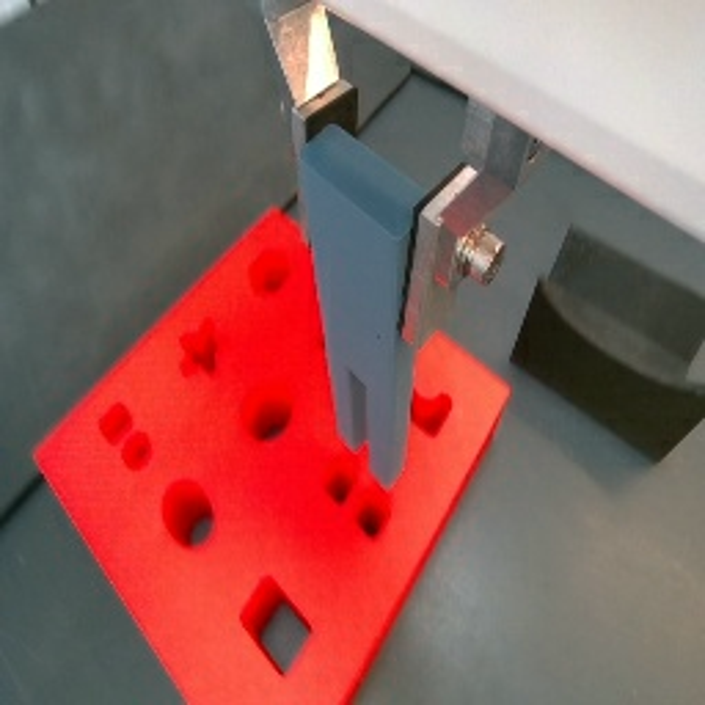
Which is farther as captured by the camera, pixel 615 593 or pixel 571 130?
pixel 615 593

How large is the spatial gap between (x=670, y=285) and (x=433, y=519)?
256 millimetres

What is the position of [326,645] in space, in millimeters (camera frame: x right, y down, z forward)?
(-9, 116, 228)

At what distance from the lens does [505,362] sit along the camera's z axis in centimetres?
35.7

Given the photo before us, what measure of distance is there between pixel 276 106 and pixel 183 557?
13.35 inches

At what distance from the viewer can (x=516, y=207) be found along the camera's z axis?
0.43 m

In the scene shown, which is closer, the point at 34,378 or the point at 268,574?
the point at 268,574

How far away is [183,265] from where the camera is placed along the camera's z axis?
15.30 inches

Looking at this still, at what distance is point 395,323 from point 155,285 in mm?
303

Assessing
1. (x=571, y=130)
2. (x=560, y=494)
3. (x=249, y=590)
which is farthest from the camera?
(x=560, y=494)

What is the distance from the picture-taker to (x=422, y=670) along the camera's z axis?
0.862ft

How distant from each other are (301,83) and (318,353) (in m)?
0.19

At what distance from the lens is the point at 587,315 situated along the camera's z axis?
36.7cm

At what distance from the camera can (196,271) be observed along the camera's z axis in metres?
0.40

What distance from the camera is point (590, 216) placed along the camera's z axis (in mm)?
425

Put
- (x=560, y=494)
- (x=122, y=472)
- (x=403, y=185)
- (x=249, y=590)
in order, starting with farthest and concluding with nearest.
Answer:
1. (x=560, y=494)
2. (x=122, y=472)
3. (x=249, y=590)
4. (x=403, y=185)

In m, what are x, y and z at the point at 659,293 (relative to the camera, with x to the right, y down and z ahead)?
(0.257, -0.038, 0.348)

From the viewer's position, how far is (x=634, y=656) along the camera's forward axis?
0.855 feet

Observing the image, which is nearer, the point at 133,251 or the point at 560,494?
the point at 560,494

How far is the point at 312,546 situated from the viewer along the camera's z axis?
0.25 meters

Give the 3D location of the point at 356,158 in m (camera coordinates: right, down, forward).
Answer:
(0.004, -0.043, 0.125)

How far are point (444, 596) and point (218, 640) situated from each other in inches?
5.61

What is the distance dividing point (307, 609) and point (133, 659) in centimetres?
12.8
